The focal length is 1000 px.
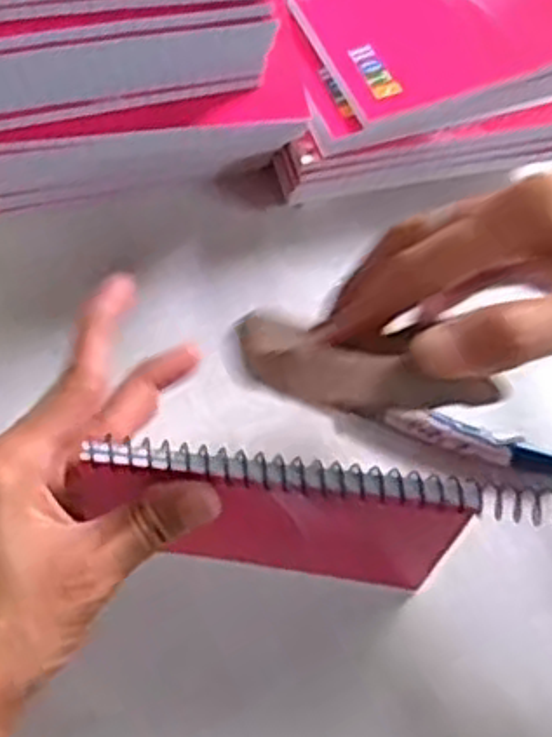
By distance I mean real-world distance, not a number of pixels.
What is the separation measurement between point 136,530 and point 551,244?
6.33 inches

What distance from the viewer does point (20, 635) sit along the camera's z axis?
0.304m

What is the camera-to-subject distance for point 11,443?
1.053 feet

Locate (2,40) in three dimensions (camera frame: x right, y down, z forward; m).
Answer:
(-0.097, -0.117, 0.343)

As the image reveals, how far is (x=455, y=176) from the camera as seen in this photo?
475 millimetres

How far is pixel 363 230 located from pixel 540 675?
20.3 centimetres

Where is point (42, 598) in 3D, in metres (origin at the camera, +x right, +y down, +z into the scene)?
(-0.073, 0.071, 0.309)

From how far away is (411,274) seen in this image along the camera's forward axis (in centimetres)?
34.6

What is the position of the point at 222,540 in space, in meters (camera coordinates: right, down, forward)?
(-0.023, 0.070, 0.413)

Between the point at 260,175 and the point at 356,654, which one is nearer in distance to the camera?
the point at 356,654

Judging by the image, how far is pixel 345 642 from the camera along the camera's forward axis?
400 mm

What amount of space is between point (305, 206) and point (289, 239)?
0.058 ft

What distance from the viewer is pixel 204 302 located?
454 mm

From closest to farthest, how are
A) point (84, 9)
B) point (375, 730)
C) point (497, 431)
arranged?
point (84, 9)
point (375, 730)
point (497, 431)

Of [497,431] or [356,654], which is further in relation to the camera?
[497,431]

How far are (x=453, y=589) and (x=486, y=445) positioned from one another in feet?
0.201

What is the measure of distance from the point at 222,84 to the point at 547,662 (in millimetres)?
258

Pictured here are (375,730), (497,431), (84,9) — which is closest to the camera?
(84,9)

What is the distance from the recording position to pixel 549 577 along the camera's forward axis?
0.412 metres

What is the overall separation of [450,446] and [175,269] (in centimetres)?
14.5

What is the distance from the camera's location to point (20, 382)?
1.381 feet

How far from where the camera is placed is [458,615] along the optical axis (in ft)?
1.321

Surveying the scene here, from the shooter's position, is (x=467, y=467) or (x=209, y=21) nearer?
(x=209, y=21)
